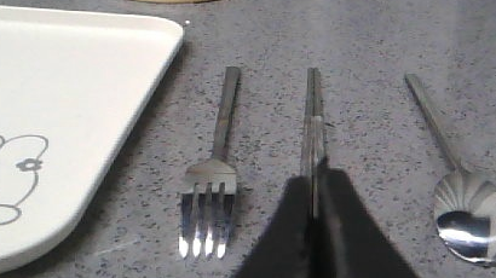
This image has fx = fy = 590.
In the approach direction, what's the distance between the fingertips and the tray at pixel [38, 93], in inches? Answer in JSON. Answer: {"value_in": 8.8}
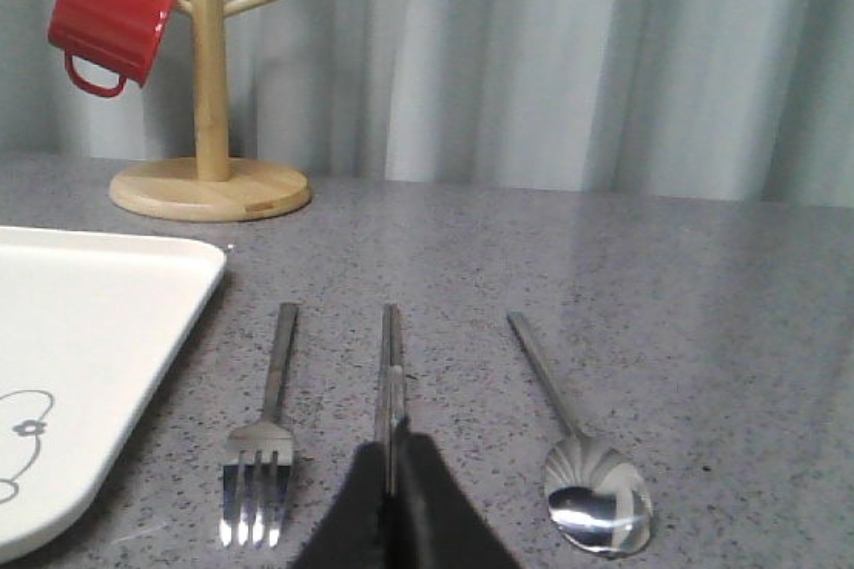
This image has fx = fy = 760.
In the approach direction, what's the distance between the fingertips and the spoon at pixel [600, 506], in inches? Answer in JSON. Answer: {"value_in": 4.6}
